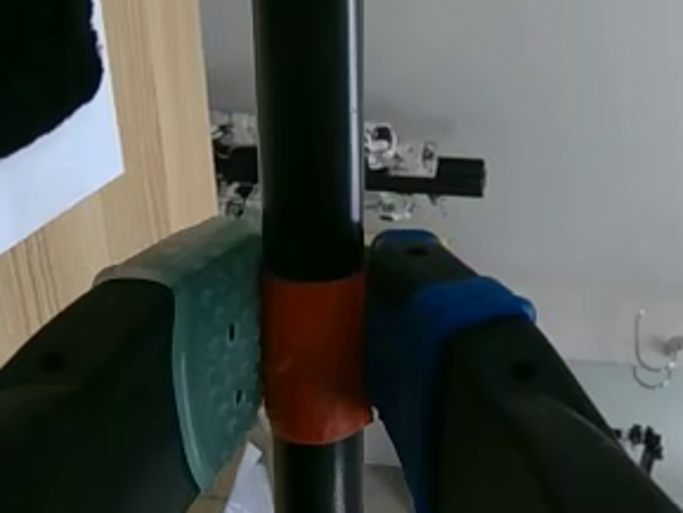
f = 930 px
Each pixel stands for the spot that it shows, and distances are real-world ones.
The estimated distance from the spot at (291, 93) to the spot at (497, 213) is 2.33m.
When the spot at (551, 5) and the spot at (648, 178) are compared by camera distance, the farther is the spot at (648, 178).
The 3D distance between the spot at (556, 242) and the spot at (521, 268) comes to 0.21m.
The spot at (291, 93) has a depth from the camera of 0.11m.
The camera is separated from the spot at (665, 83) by 1.76m.
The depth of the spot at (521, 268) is 2.66m.
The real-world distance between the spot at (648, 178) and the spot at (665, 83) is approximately 0.36m.
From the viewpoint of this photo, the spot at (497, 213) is 2.40m away.
